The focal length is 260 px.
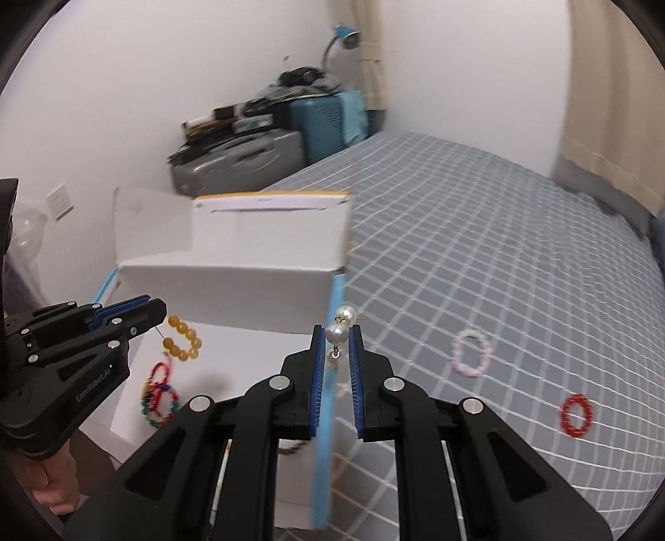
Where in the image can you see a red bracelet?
(576, 414)

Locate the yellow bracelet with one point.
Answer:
(183,343)

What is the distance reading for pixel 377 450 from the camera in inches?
8.91

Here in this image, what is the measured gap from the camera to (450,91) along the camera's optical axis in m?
0.83

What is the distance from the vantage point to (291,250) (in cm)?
49.0

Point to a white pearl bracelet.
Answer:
(339, 333)

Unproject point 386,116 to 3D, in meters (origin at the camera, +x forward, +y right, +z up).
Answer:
(1.098, 0.233, 0.771)

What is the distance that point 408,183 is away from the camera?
0.75 m

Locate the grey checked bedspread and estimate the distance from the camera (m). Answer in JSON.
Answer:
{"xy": [499, 250], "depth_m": 0.507}

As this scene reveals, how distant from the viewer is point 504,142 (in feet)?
2.68

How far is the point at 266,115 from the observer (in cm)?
75.9

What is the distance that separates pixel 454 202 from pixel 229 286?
0.64 m

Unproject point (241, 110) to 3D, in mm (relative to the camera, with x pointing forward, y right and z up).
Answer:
(768, -365, 597)

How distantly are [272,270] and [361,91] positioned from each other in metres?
1.07

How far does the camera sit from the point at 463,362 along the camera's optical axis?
0.30 m

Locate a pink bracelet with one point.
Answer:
(472, 352)

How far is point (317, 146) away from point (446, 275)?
0.73 m

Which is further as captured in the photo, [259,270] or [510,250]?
[510,250]

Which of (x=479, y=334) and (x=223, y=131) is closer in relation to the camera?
(x=479, y=334)

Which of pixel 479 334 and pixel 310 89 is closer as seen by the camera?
pixel 479 334

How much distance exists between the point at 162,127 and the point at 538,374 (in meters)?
1.17

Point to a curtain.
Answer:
(615, 83)

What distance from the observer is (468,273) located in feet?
1.47
